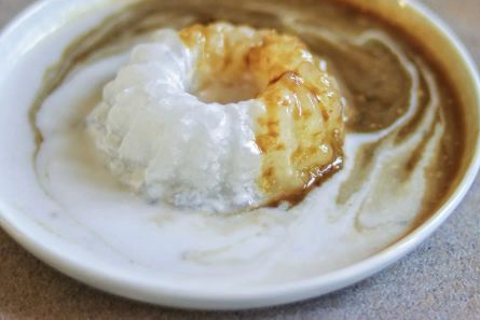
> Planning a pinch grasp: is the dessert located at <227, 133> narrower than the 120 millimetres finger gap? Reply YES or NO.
YES
